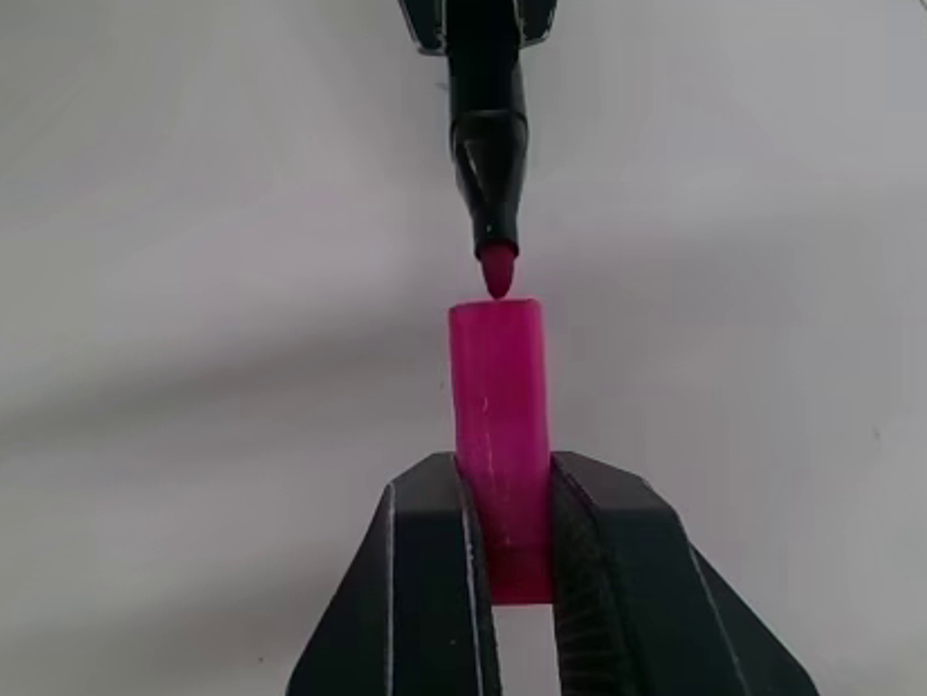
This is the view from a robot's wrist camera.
The longest measurement of the bright pink cap at pixel x=499, y=423 is around three centimetres.
To fit around the bright pink cap at pixel x=499, y=423, the fingers should spread one centimetre.
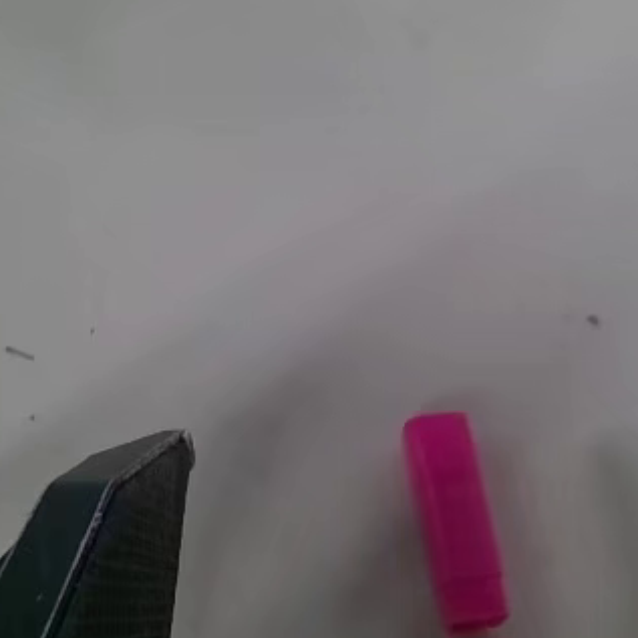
The longest measurement of the cap at pixel x=453, y=522 is around three centimetres.
To fit around the cap at pixel x=453, y=522, the fingers should spread one centimetre.
